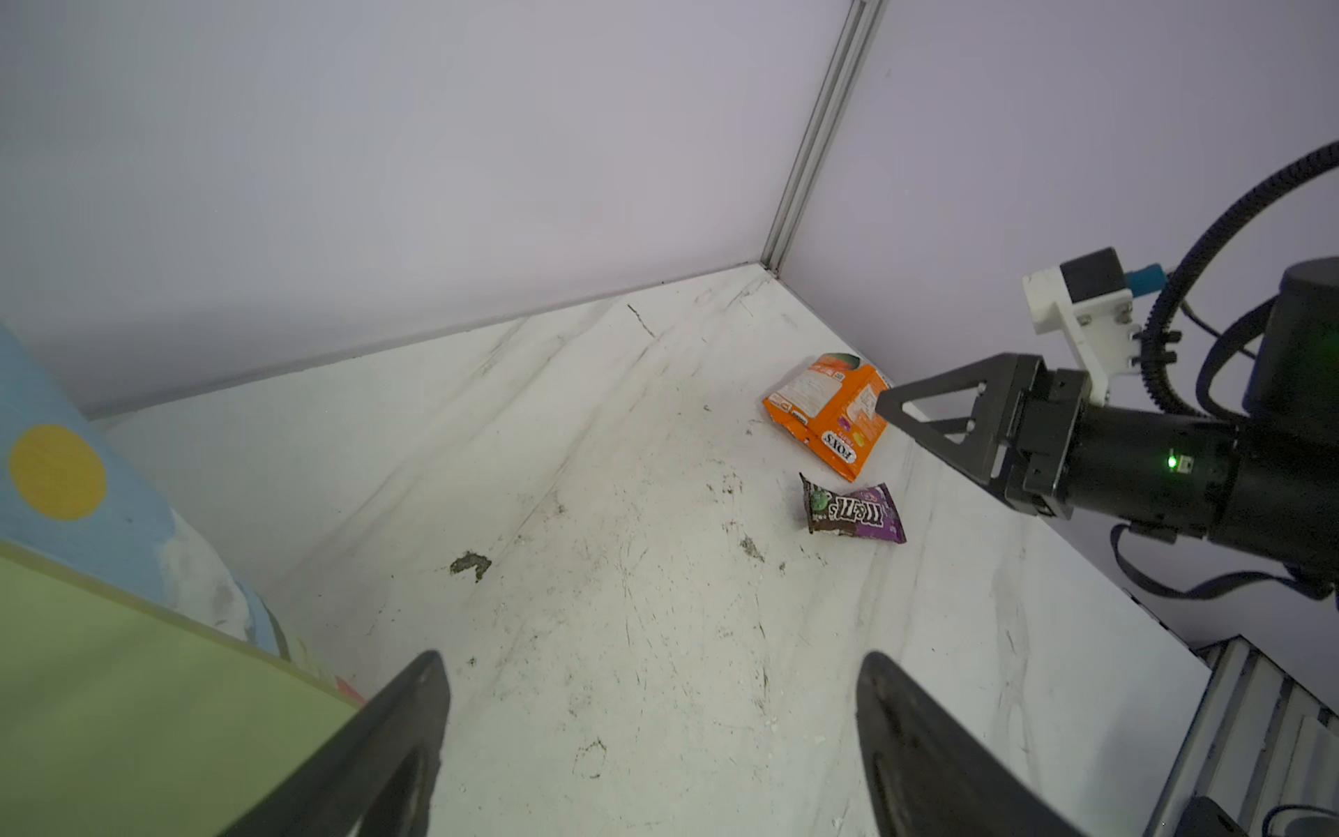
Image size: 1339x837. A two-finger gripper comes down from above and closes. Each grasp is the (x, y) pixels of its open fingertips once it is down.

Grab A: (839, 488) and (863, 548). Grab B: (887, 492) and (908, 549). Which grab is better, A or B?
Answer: A

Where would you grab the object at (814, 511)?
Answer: [[839, 489], [861, 547]]

